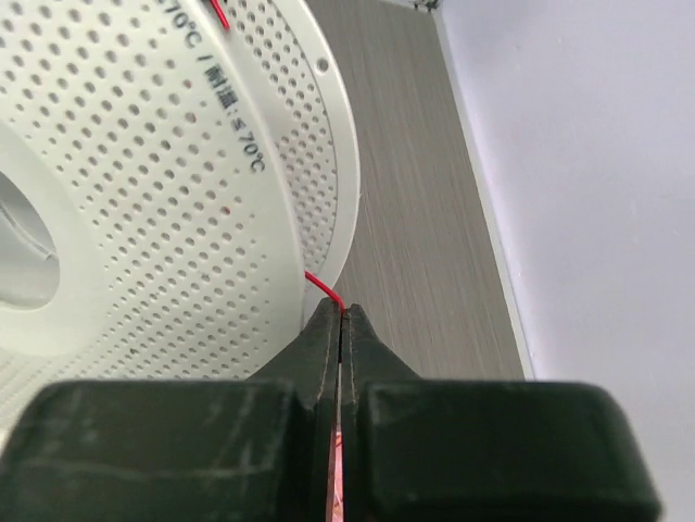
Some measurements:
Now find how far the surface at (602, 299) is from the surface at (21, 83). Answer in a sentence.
A straight line from the surface at (21, 83) to the surface at (602, 299) would be 24.0 inches long.

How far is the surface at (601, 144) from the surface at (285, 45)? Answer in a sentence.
A string stretched from the surface at (601, 144) to the surface at (285, 45) would measure 20.9 inches.

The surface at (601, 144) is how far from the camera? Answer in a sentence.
The surface at (601, 144) appears at a camera distance of 21.0 inches.

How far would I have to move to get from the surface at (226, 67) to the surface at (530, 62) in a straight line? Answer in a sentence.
The actual distance between the surface at (226, 67) and the surface at (530, 62) is close to 26.2 inches.

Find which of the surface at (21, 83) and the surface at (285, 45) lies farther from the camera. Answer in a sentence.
Of the surface at (21, 83) and the surface at (285, 45), the one with the larger depth is the surface at (285, 45).

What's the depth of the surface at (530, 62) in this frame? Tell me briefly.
The surface at (530, 62) is at a depth of 24.4 inches.

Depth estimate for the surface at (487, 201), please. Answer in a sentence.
The camera is separated from the surface at (487, 201) by 27.1 inches.

